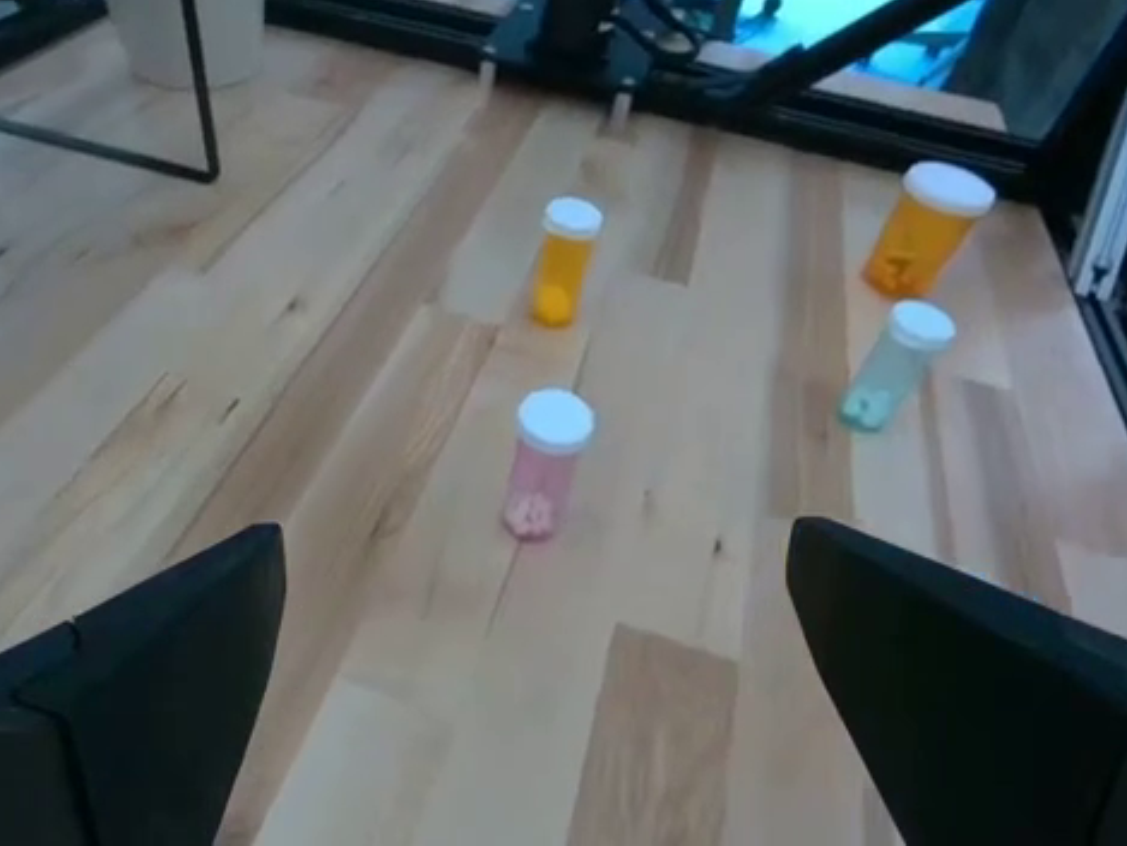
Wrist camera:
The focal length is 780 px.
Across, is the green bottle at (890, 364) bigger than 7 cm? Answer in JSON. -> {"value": false}
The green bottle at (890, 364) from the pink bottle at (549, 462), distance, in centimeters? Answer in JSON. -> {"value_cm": 18.2}
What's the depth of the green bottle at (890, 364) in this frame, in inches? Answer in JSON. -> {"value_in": 13.7}
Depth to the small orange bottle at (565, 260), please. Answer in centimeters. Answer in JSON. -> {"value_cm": 37.8}
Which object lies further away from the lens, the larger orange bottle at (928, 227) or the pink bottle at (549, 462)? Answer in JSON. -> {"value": "larger orange bottle"}
